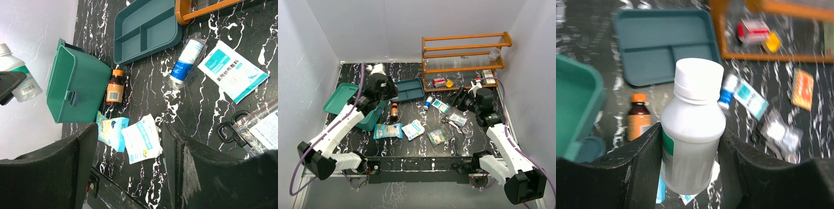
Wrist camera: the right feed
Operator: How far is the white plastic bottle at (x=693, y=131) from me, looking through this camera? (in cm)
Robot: 10.5 centimeters, roughly.
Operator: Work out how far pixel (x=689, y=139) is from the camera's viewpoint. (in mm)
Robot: Estimated at 106 millimeters.
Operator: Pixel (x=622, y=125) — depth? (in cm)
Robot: 34.8 centimeters or so.
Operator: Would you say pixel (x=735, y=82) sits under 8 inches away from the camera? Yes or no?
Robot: No
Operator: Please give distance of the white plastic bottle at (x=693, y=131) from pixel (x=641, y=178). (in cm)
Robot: Just about 3.9 centimeters.
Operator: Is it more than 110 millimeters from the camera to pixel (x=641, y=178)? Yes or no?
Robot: No
